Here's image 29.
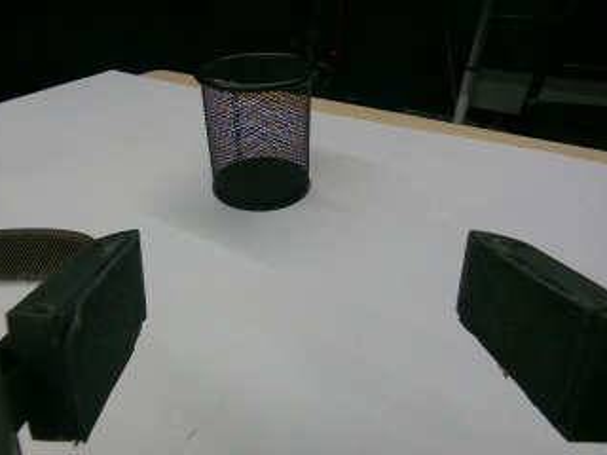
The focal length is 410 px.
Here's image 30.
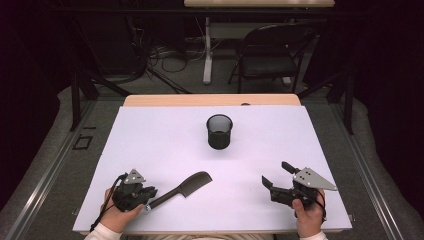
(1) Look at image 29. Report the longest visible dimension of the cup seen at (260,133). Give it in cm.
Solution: 12.4
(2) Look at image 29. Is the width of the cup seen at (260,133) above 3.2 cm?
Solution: yes
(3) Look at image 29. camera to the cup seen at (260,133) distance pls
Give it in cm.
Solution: 28.7
